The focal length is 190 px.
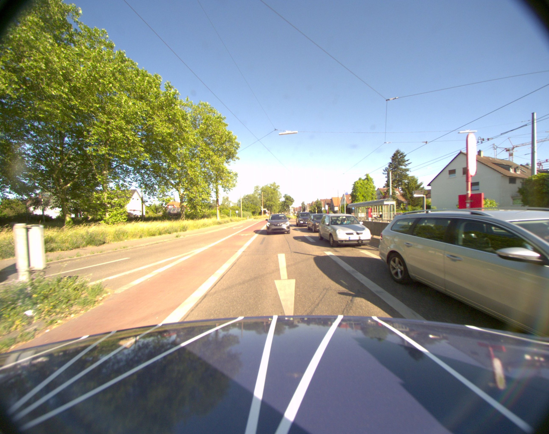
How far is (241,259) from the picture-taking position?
24.0 ft

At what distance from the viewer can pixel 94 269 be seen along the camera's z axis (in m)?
6.91

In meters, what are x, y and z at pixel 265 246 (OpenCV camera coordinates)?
(-0.54, 1.44, 9.95)

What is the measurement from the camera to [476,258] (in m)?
2.85

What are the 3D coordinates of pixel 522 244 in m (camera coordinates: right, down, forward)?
(2.84, 0.29, 2.22)

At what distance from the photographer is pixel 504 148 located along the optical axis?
67.9 m

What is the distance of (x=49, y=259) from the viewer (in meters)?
8.20

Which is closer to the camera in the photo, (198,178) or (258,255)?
(258,255)

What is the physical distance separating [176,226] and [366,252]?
16.4 metres

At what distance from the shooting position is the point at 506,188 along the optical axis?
29.2 metres

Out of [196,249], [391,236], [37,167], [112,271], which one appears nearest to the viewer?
[391,236]

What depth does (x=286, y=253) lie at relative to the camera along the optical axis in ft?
27.3

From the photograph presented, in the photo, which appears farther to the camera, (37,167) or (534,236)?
(37,167)

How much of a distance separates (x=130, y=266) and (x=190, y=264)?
2.30 metres

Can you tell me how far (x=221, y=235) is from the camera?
16.6m

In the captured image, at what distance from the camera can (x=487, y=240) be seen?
7.99 feet

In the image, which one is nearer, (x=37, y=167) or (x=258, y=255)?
(x=258, y=255)

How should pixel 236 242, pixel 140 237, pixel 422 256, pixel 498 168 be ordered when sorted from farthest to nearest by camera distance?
1. pixel 498 168
2. pixel 140 237
3. pixel 236 242
4. pixel 422 256

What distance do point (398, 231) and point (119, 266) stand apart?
9122 mm

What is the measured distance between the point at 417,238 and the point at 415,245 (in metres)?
0.14

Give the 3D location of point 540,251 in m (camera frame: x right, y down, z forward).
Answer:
(3.53, 0.44, 2.58)

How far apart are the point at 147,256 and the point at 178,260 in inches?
100

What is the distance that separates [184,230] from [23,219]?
131 feet
